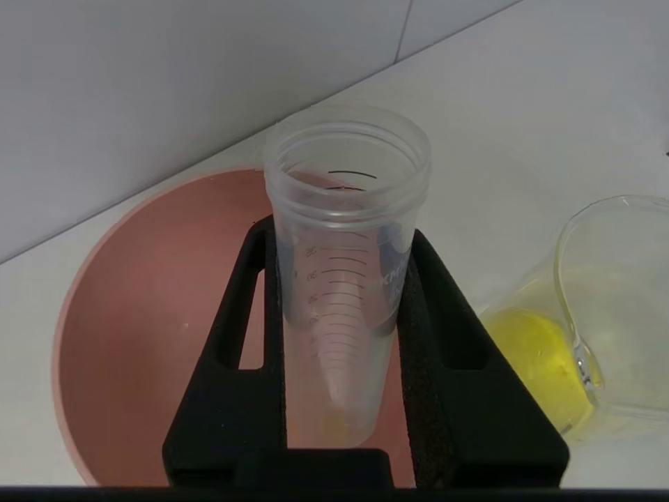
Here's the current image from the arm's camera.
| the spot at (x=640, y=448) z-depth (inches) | 10 |
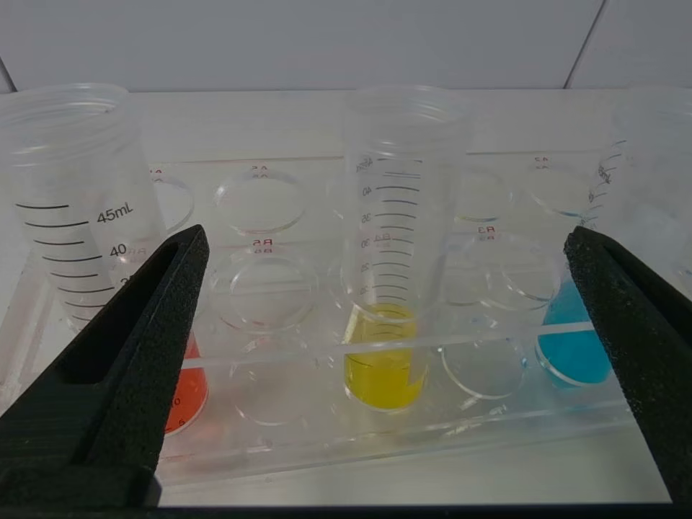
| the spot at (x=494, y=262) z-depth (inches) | 9 |
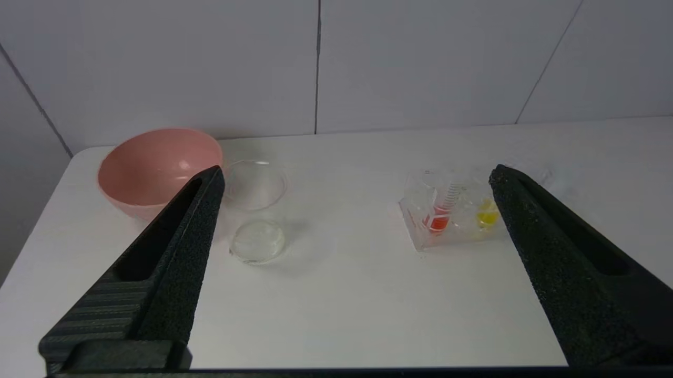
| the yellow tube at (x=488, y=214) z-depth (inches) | 19 |
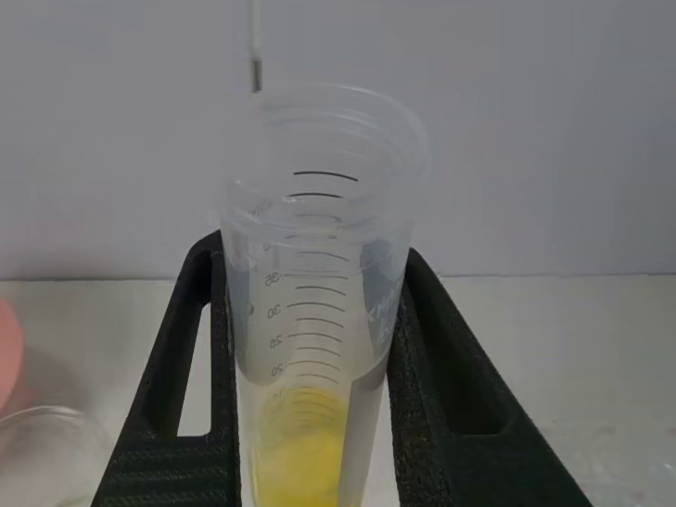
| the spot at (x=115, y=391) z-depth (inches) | 17 |
